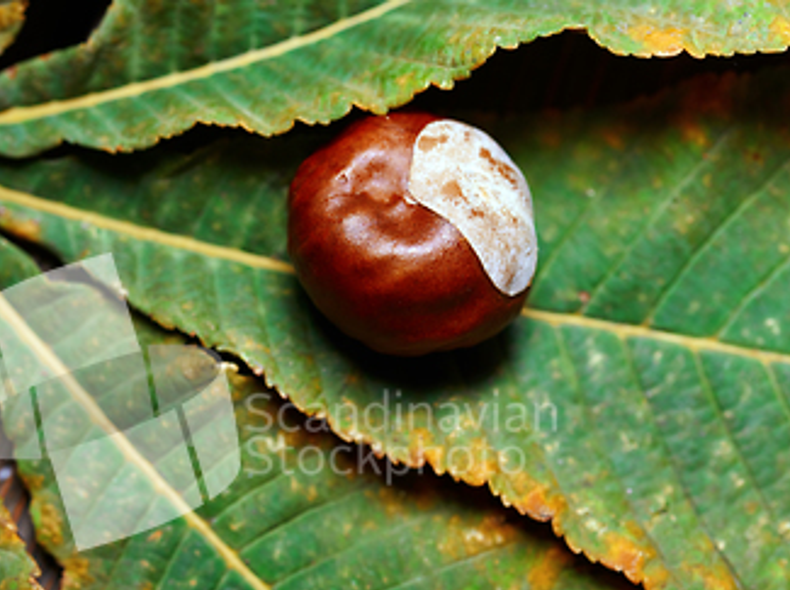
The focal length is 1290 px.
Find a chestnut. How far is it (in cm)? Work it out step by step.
Location: (414, 234)
Edge pixels: (297, 171), (526, 295)
Apparent span = sqrt((526 - 297)^2 + (295 - 171)^2) = 260 px
Physical span ≈ 3.1 cm
Distance = focal length * physical span / apparent span = 1290 * 3.1 / 260 = 15.4 cm
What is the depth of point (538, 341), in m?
0.164
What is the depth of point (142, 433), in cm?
16.5
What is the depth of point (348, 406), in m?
0.163
